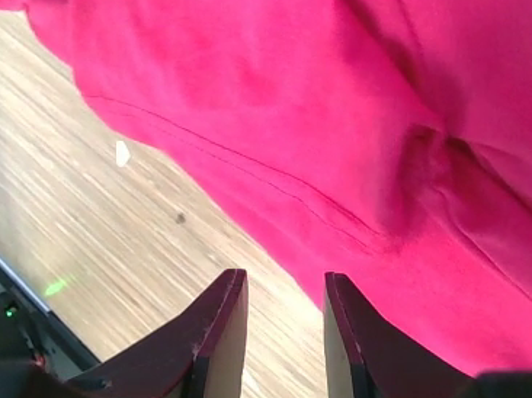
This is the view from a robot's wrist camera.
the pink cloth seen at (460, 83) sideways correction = Right: 1.8 inches
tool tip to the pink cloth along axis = 1.6 inches
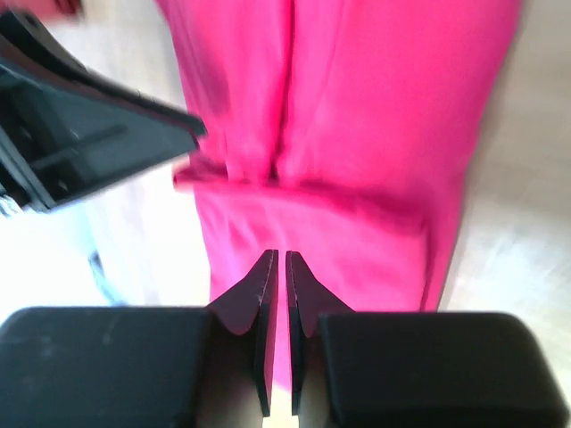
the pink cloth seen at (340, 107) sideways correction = Right: 1.1 inches
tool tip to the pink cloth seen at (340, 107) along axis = 2.6 inches
